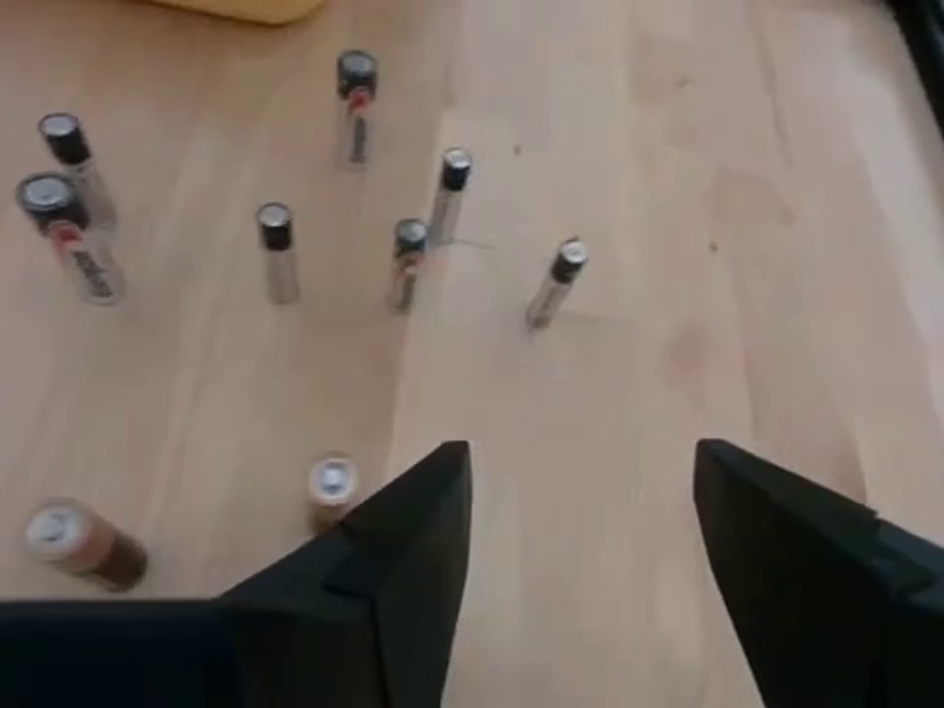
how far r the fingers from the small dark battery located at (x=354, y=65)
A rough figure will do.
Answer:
About 0.16 meters from the small dark battery located at (x=354, y=65).
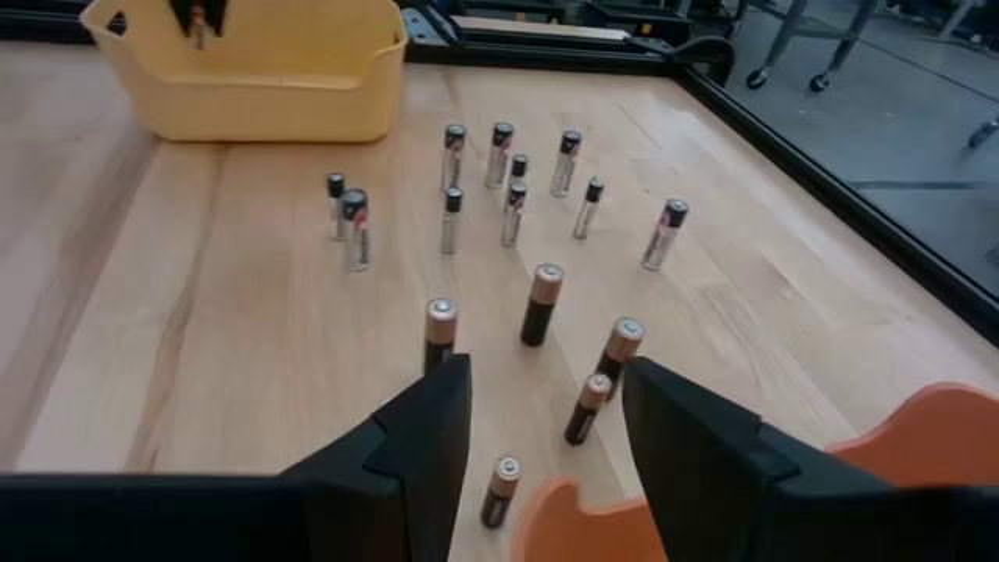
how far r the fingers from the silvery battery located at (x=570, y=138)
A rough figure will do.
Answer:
About 0.26 meters from the silvery battery located at (x=570, y=138).
